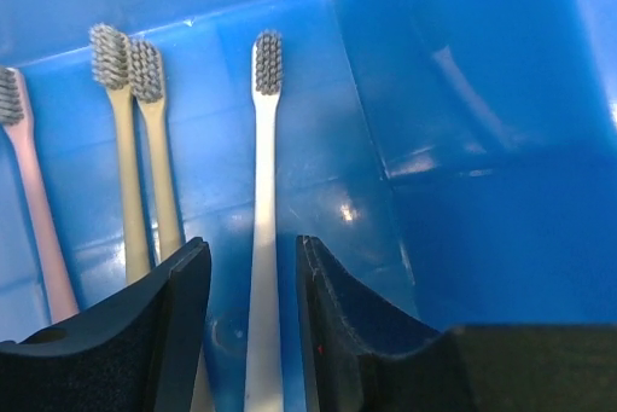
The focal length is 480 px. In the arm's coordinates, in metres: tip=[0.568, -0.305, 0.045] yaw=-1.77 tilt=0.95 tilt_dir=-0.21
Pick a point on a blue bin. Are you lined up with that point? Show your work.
Blue bin: at (467, 111)
Where the gripper would land if lowered vertically: (252, 244)
Offset right in the image ≈ 0.044 m
Offset up in the image ≈ 0.029 m
Image right, in the arm's axes = (cos(yaw), sin(yaw)) = (cos(-1.77), sin(-1.77)) = (-0.198, -0.980)
Image up, in the arm's axes = (-sin(yaw), cos(yaw)) = (0.980, -0.198)
Move = offset right * image right + offset up * image up = 0.044 * (-0.198, -0.980) + 0.029 * (0.980, -0.198) = (0.020, -0.049) m
New position = tip + move = (0.568, -0.305) + (0.020, -0.049) = (0.588, -0.354) m
Distance to move = sqrt(0.020^2 + (-0.049)^2) = 0.053 m
Lined up (within 0.02 m)? 0.053 >= 0.02, so no
